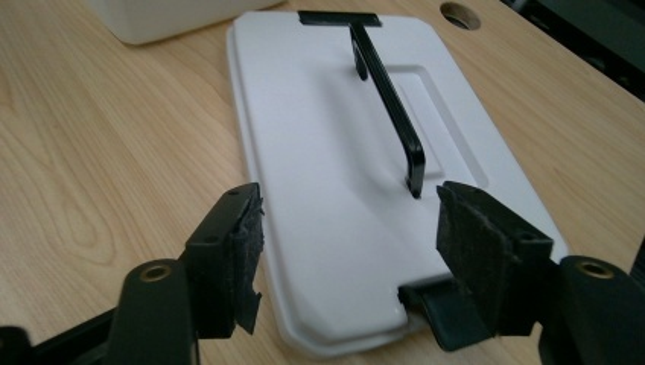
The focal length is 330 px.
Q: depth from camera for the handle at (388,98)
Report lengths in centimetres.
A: 18.3 centimetres
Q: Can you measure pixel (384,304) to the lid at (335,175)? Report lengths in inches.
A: 2.9 inches
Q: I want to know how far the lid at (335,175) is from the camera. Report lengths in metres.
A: 0.189 metres
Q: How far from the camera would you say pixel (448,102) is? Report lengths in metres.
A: 0.244 metres
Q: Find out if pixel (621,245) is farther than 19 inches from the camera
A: no
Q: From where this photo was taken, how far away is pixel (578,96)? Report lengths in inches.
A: 13.3 inches
